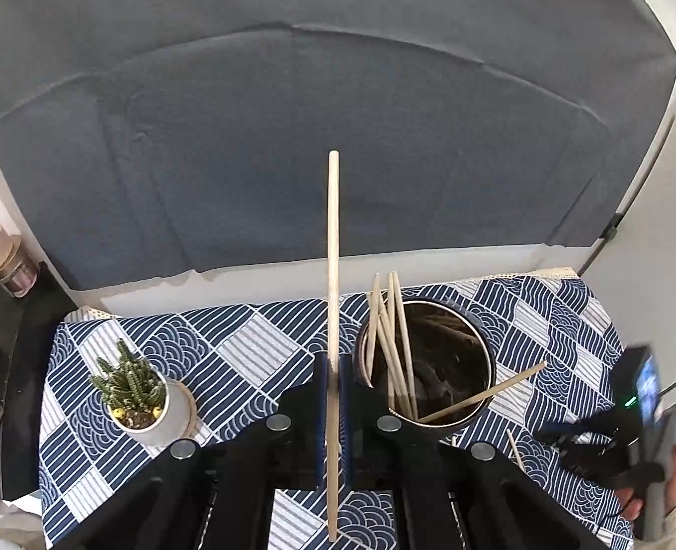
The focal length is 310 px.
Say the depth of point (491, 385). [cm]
18.8 cm

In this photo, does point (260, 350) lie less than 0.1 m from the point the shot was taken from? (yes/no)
no

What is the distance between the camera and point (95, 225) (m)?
0.302 m

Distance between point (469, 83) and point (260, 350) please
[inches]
15.9 in

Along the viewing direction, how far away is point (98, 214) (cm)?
29.2 cm

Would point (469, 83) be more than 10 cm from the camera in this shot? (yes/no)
yes

